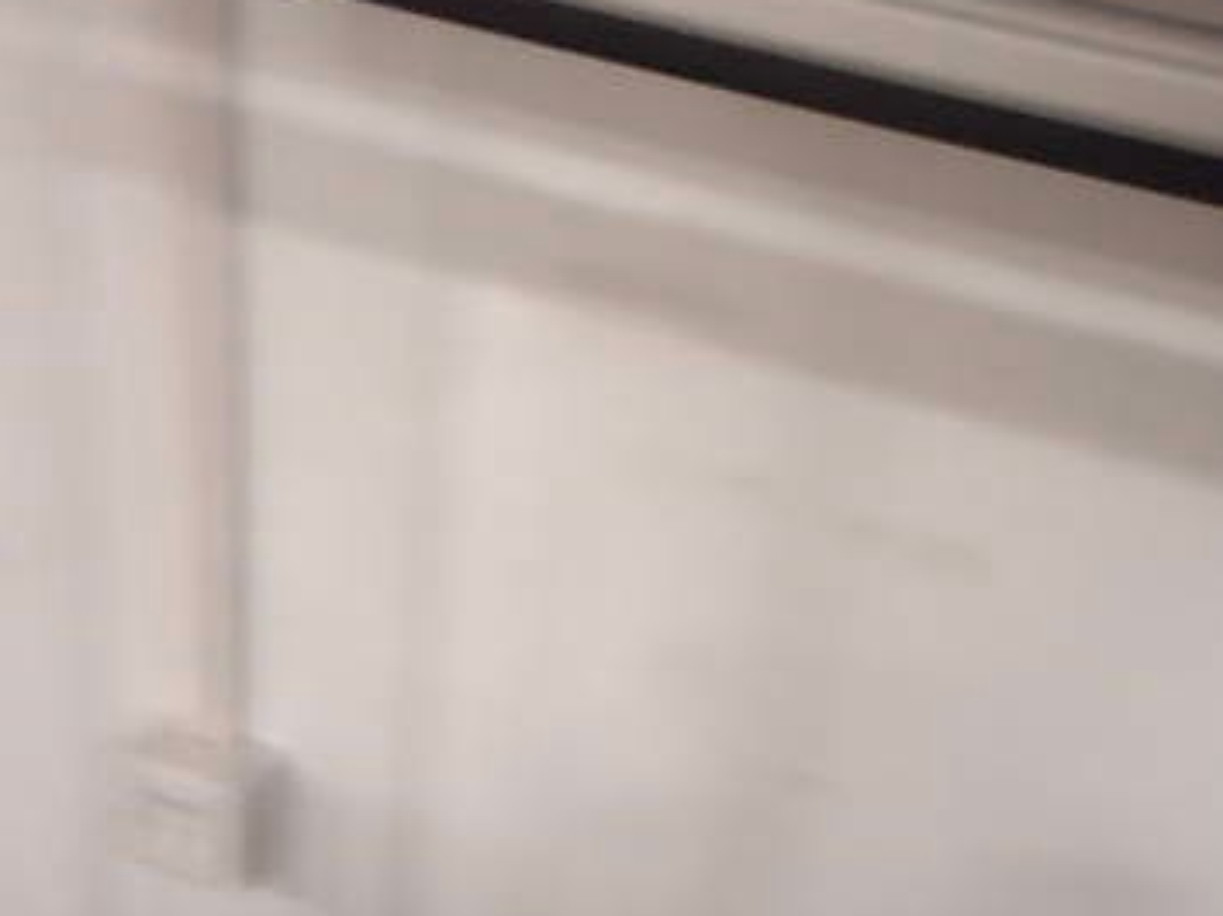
Placing a thin print of this photo face up on a lightbox and looking down, which side would the wall socket appear on: right or left? left
Which half of the photo would you search to find the wall socket, right or left? left
